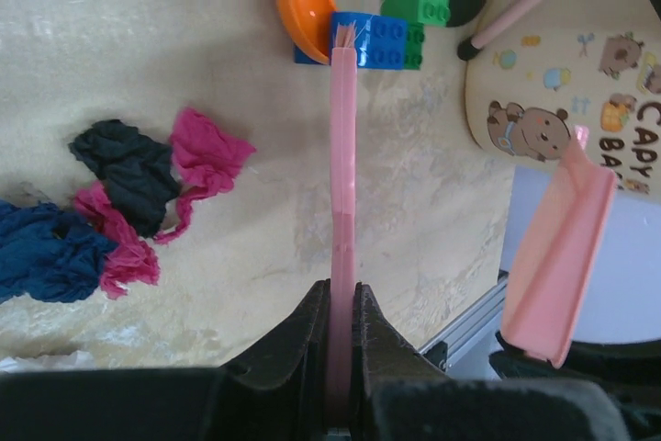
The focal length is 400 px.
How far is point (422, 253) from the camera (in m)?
0.482
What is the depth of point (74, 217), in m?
0.197
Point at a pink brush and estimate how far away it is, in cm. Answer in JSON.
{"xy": [342, 55], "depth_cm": 15.6}
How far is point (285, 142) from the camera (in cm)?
29.5
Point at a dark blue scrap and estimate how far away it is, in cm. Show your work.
Position in the image: (38, 250)
Endpoints: (43, 203), (43, 300)
Size in pixels = 300 - 203 = 97 px
Physical size: about 4.8 cm
Distance from the camera = focal length * physical size / size in pixels = 400 * 4.8 / 97 = 19.8 cm
